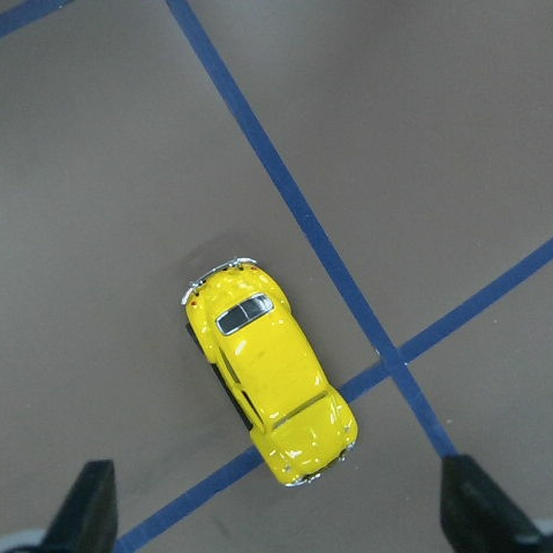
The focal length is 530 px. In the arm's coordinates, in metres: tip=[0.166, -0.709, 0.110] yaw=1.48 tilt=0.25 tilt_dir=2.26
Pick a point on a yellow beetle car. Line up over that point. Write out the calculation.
Yellow beetle car: pixel (300, 423)
Where the gripper would land: (222, 411)
Error right in the image: about 0.031 m
Error up in the image: about -0.001 m
Image right, in the arm's axes = (cos(yaw), sin(yaw)) = (cos(1.48), sin(1.48)) = (0.091, 0.996)
Image up, in the arm's axes = (-sin(yaw), cos(yaw)) = (-0.996, 0.091)
Move = error right * image right + error up * image up = 0.031 * (0.091, 0.996) + (-0.001) * (-0.996, 0.091) = (0.004, 0.031) m
Target = tip + move = (0.166, -0.709) + (0.004, 0.031) = (0.170, -0.678) m
Length of the move = sqrt(0.004^2 + 0.031^2) = 0.031 m
Lined up to begin with (within 0.02 m)? 0.031 >= 0.02, so no
